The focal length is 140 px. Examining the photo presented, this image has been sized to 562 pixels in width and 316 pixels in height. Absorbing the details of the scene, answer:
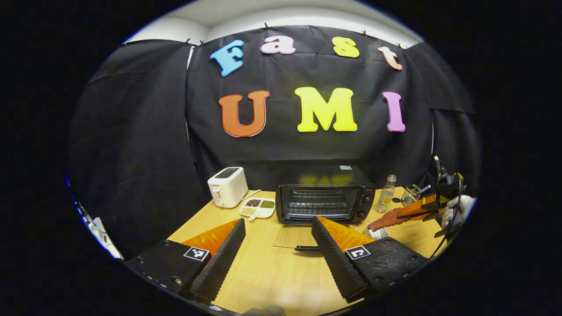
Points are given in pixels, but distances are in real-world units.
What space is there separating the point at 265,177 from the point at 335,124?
1.703 feet

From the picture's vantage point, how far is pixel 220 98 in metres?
0.703

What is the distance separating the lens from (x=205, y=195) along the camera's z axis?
86.9cm

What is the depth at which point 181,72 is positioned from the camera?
0.567 meters

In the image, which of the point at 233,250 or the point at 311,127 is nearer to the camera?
the point at 233,250

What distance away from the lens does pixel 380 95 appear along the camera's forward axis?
57.4 centimetres

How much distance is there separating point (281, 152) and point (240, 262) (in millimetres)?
624

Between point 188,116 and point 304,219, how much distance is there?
896mm

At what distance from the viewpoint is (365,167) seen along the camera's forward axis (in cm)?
70.5

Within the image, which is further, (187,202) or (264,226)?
(187,202)

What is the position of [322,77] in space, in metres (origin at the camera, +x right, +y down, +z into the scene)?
(0.237, -0.526, 0.627)

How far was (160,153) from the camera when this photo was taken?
1.820ft

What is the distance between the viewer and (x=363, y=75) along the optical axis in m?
0.560

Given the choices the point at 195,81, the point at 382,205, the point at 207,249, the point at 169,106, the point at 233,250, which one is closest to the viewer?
the point at 207,249

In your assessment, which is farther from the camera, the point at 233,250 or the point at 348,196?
the point at 348,196

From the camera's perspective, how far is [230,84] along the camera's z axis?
0.688 meters

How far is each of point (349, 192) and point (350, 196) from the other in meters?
0.024

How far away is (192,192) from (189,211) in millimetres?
146

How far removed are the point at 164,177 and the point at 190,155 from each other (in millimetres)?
234

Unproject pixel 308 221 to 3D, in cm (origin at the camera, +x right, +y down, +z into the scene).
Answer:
(10.6, 24.9, 45.8)

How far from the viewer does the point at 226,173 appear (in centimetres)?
64.1

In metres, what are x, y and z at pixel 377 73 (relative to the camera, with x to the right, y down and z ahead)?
(0.577, -0.589, 0.508)

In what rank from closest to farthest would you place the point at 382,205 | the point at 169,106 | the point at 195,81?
1. the point at 382,205
2. the point at 169,106
3. the point at 195,81
